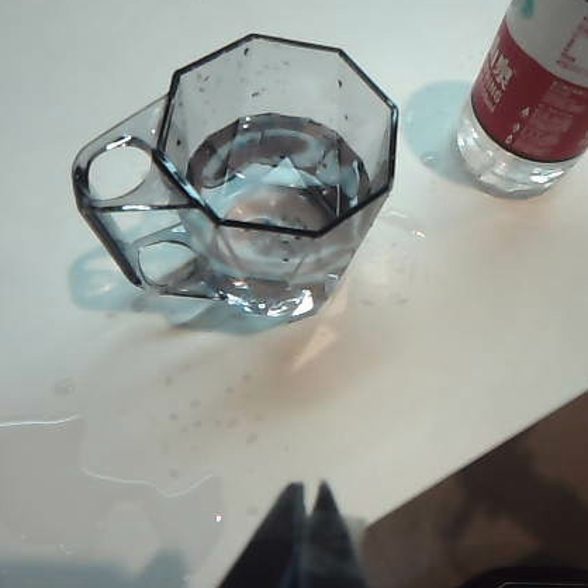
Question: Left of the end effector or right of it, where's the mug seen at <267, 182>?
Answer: Left, judging by the image.

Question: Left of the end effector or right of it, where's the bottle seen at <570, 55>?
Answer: Right, judging by the image.

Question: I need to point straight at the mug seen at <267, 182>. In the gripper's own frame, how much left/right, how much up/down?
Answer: Move 42 mm left and 39 mm down.

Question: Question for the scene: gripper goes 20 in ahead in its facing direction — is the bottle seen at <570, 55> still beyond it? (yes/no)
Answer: no

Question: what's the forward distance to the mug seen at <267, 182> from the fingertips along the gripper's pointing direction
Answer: 219 mm forward.

